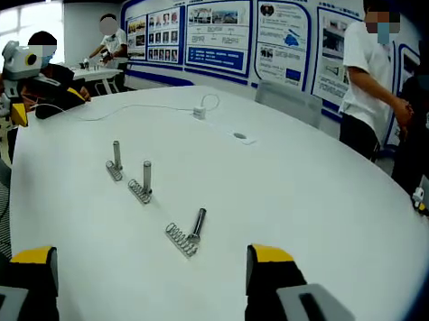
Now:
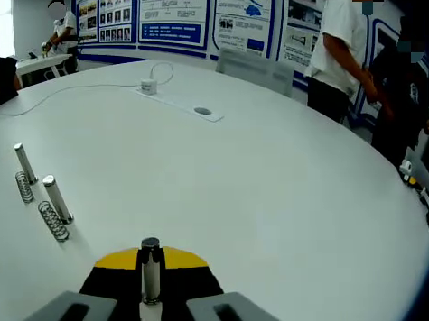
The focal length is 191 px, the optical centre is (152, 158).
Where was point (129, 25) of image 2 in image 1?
[176, 47]
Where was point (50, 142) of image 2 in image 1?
[127, 145]
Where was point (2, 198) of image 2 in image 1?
[95, 177]
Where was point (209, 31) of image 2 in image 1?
[251, 59]
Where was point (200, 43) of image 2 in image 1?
[243, 71]
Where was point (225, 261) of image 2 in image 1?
[246, 225]
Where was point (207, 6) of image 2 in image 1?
[249, 34]
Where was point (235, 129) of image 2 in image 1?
[263, 151]
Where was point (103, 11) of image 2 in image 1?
[151, 30]
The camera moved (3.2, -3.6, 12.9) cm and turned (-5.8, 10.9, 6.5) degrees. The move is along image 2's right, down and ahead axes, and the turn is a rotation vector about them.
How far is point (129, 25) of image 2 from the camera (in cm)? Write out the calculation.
In image 1: (176, 47)
Lens distortion: too large to triangulate
Depth by eye ≈ 250.1 cm
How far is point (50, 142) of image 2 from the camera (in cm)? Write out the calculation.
In image 1: (127, 145)
Lens distortion: too large to triangulate
Depth by eye ≈ 30.2 cm
